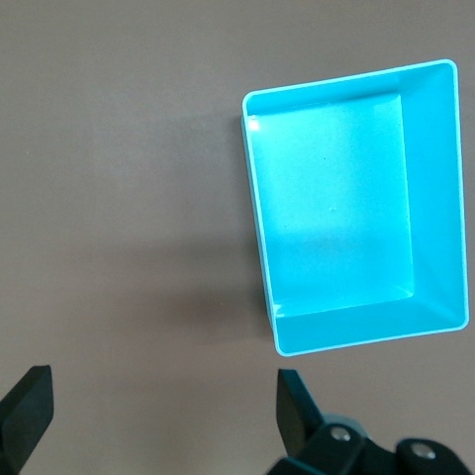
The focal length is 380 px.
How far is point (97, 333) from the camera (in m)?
0.577
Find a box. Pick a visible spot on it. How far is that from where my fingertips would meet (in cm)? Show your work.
Where the fingertips would meet: at (168, 378), depth: about 16.4 cm
Box: at (432, 198), depth: about 49.0 cm
Ahead = object depth - fingertip depth = 49.0 - 16.4 = 32.6 cm
Right of the fingertips: about 32.0 cm
Down from the fingertips: about -11.2 cm
Straight-line distance = sqrt(ahead^2 + right^2 + down^2) = sqrt(32.6^2 + 32.0^2 + (-11.2)^2) = 47.0 cm
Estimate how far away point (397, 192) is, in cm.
54.1
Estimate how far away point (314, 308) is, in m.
0.569
